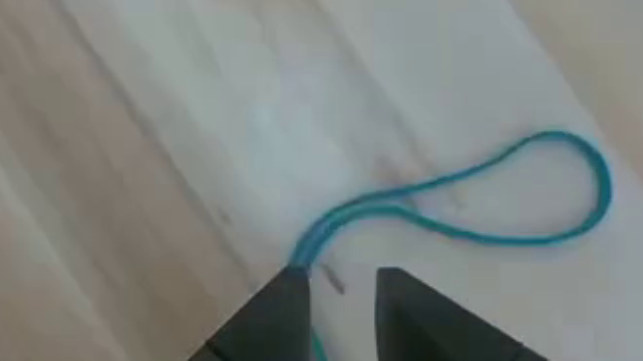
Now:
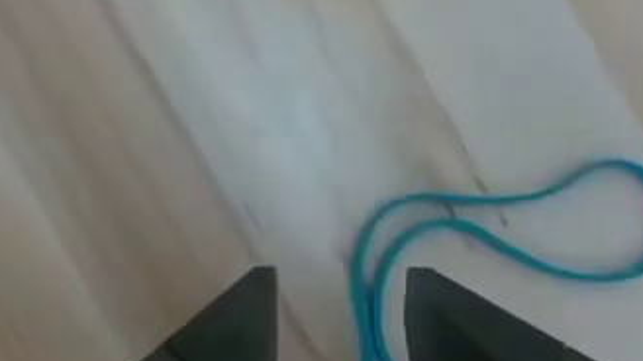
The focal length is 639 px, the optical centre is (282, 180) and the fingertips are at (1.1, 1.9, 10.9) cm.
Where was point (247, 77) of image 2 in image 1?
[213, 93]
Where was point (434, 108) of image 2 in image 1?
[386, 108]
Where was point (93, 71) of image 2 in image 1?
[75, 96]
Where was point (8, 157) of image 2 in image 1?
[7, 179]
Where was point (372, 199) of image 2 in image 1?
[333, 194]
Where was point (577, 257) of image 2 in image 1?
[522, 224]
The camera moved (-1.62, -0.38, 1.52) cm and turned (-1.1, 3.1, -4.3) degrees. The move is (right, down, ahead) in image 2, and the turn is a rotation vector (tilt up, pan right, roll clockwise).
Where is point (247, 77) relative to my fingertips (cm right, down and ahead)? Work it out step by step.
Same point in image 1: (213, 93)
Lens distortion: small
With the camera's turn undone = (213, 93) rotated by (1.1, -3.1, 4.3) degrees = (185, 74)
Parallax in x = 185 − 247 = -62 px
Pixels from centre = 185 − 282 = -97 px
Depth = (focal length × move right − pixels from centre × move ahead) / parallax = (639 × (-1.62) − (-97) × 1.52) / (-62) = (-1035.18 − (-147.44)) / (-62) = -887.74 / (-62) = 14.3 cm
Right of the camera = (x − centre x) × depth / focal length = (247 − 282) × 14.3 / 639 = -0.8 cm
Down from the camera = (y − centre y) × depth / focal length = (77 − 180) × 14.3 / 639 = -2.3 cm
Offset = (right, down, depth) − fingertips = (-0.8, -2.3, 14.3) − (1.1, 1.9, 10.9) = (-1.9, -4.2, 3.4) cm
Would closing now pinch that exact spot? no
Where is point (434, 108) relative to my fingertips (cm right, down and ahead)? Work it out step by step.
Same point in image 1: (386, 108)
Lens distortion: small
With the camera's turn undone = (386, 108) rotated by (1.1, -3.1, 4.3) degrees = (357, 103)
Parallax in x = 357 − 434 = -77 px
Pixels from centre = 357 − 282 = 75 px
Depth = (focal length × move right − pixels from centre × move ahead) / parallax = (639 × (-1.62) − 75 × 1.52) / (-77) = (-1035.18 − 114) / (-77) = -1149.18 / (-77) = 14.9 cm
Right of the camera = (x − centre x) × depth / focal length = (434 − 282) × 14.9 / 639 = 3.5 cm
Down from the camera = (y − centre y) × depth / focal length = (108 − 180) × 14.9 / 639 = -1.7 cm
Offset = (right, down, depth) − fingertips = (3.5, -1.7, 14.9) − (1.1, 1.9, 10.9) = (2.4, -3.6, 4.0) cm
Would closing now pinch that exact spot? no
